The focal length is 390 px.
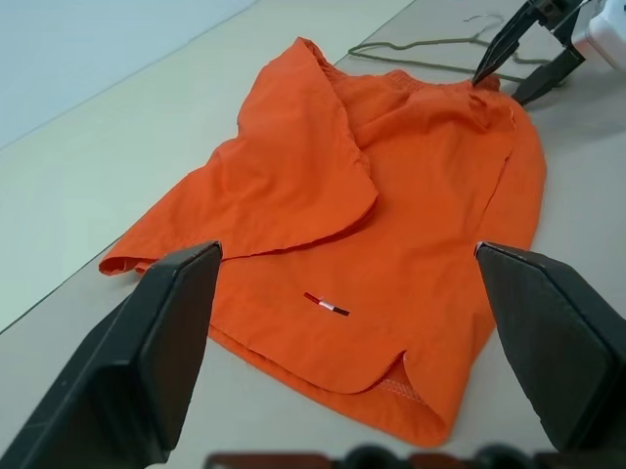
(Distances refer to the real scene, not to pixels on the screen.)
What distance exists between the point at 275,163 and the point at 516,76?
295 mm

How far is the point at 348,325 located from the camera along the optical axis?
0.807 feet

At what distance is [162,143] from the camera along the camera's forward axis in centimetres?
48.1

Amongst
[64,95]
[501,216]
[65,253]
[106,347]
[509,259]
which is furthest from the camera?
[64,95]

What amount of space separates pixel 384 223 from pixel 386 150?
0.090 m

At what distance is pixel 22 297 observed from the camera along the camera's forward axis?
32.6 centimetres

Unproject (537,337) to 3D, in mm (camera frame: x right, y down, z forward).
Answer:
(45, 21, 77)

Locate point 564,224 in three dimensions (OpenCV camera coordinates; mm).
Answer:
(182, -8, 277)

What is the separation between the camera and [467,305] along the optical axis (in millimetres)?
237

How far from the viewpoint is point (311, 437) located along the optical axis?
0.217 meters

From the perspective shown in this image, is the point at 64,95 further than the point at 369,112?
Yes

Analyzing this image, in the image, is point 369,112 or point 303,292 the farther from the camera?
point 369,112

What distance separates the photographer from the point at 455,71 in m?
0.464

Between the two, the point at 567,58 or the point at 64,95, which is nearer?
the point at 567,58

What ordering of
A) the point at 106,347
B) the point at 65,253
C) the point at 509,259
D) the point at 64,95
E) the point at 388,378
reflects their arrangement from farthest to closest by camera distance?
the point at 64,95 > the point at 65,253 > the point at 388,378 > the point at 509,259 > the point at 106,347

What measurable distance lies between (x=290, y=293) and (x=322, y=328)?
38 mm

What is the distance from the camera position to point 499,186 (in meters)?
0.298

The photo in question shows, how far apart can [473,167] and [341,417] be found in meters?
0.221

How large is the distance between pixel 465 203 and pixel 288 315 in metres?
0.156

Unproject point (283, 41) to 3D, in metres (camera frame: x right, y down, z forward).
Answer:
(-0.049, -0.321, 0.638)

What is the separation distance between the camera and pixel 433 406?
7.80 inches

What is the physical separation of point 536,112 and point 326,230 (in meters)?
0.250

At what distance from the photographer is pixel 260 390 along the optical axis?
0.242 metres
